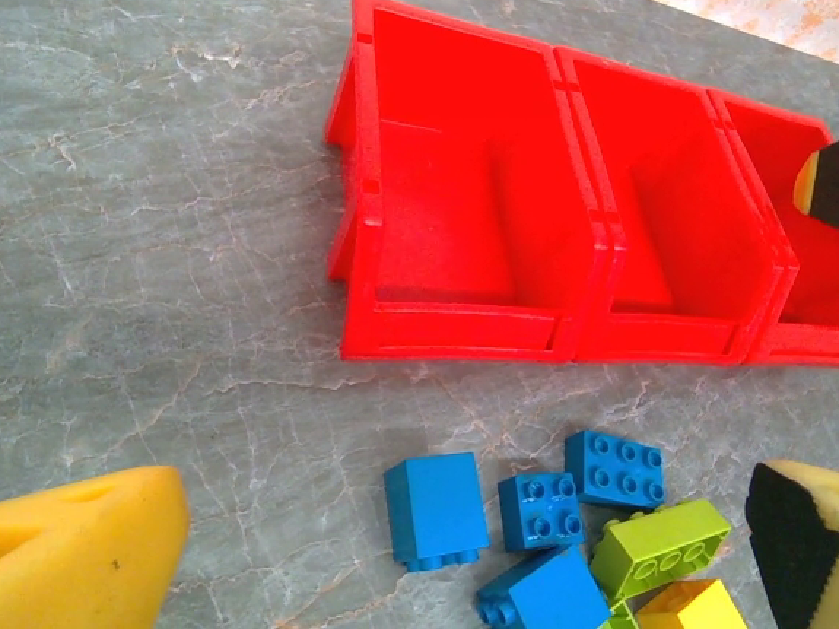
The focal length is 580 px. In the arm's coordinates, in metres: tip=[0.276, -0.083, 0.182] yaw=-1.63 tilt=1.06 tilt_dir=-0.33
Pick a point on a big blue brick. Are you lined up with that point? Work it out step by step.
Big blue brick: at (438, 526)
Spot straight below the gripper: (288, 573)
Error right in the picture ≈ 0.052 m
Error up in the picture ≈ 0.016 m
Picture right, in the arm's axes = (cos(yaw), sin(yaw)) = (cos(-1.63), sin(-1.63)) = (-0.059, -0.998)
Picture up, in the arm's axes = (-sin(yaw), cos(yaw)) = (0.998, -0.059)
Move = error right * picture right + error up * picture up = 0.052 * (-0.059, -0.998) + 0.016 * (0.998, -0.059) = (0.013, -0.053) m
Goal = tip + move = (0.276, -0.083) + (0.013, -0.053) = (0.289, -0.136) m
Length of the move = sqrt(0.013^2 + (-0.053)^2) = 0.055 m
Lined up (within 0.02 m)? 0.055 >= 0.02, so no
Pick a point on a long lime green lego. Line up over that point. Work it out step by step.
Long lime green lego: at (645, 552)
Spot straight below the gripper: (288, 573)
Error right in the picture ≈ 0.150 m
Error up in the picture ≈ 0.010 m
Picture right, in the arm's axes = (cos(yaw), sin(yaw)) = (cos(-1.63), sin(-1.63)) = (-0.059, -0.998)
Picture up, in the arm's axes = (-sin(yaw), cos(yaw)) = (0.998, -0.059)
Move = error right * picture right + error up * picture up = 0.150 * (-0.059, -0.998) + 0.010 * (0.998, -0.059) = (0.001, -0.150) m
Goal = tip + move = (0.276, -0.083) + (0.001, -0.150) = (0.277, -0.233) m
Length of the move = sqrt(0.001^2 + (-0.150)^2) = 0.150 m
Lined up to begin with (within 0.02 m)? 0.150 >= 0.02, so no
